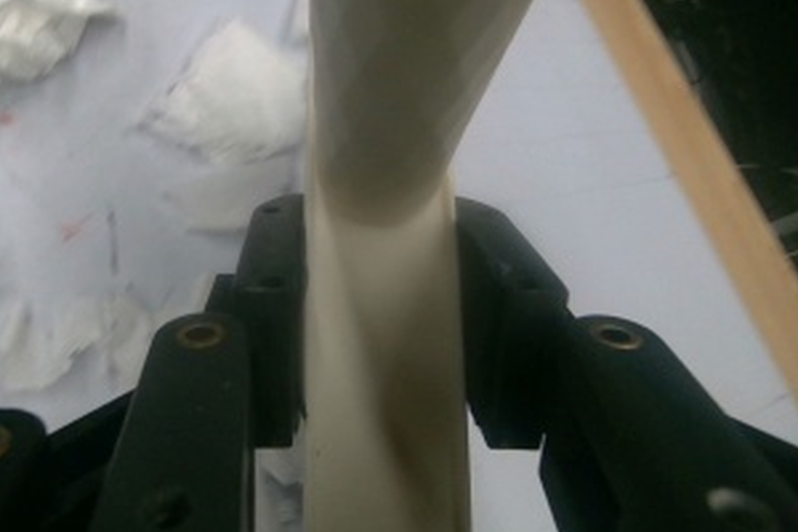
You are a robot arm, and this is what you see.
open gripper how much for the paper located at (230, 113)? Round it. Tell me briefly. Somewhere near 2in.
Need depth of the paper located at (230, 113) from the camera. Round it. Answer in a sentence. I'd say 9in.
